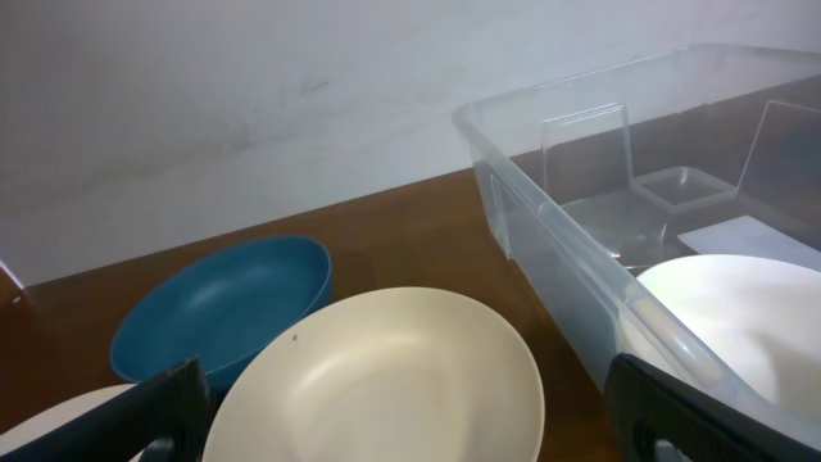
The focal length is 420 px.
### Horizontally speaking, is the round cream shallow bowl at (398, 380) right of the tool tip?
Nope

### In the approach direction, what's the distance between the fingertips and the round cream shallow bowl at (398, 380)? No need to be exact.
Around 16 cm forward.

